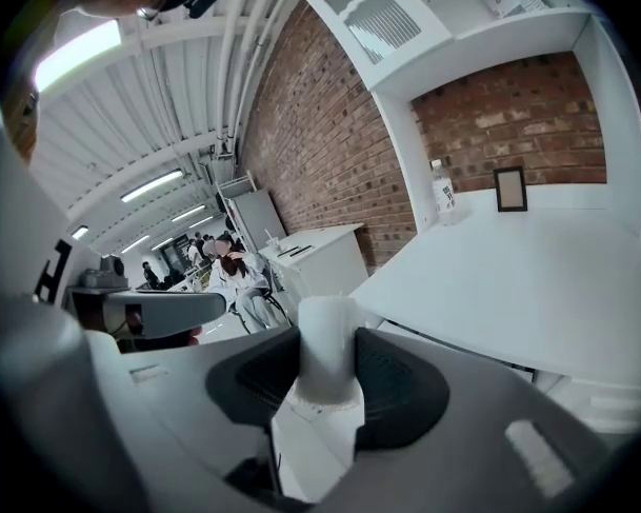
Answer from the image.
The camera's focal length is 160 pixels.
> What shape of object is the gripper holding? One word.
Cylinder
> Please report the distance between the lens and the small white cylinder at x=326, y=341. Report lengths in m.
Somewhere near 0.09 m.
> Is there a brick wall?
Yes, there is.
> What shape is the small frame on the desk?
Rectangular
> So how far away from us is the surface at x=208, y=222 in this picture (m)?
I'd say 5.10 m.
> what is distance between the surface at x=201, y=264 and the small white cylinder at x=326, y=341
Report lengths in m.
That's roughly 5.96 m.
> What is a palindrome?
A palindrome is a word or phrase that reads the same forwards and backwards.
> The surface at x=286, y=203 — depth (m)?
The depth is 1.95 m.
